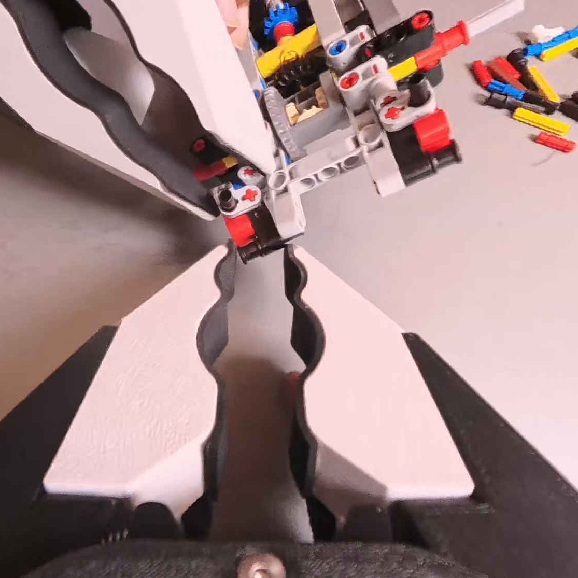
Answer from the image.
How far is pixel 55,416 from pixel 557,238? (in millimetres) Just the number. 188
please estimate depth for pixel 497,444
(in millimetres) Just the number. 72
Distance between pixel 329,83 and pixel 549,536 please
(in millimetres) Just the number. 132
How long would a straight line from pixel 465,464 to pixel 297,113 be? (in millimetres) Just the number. 119
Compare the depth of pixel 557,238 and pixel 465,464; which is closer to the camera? pixel 465,464
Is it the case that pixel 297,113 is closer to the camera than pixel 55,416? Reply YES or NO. NO
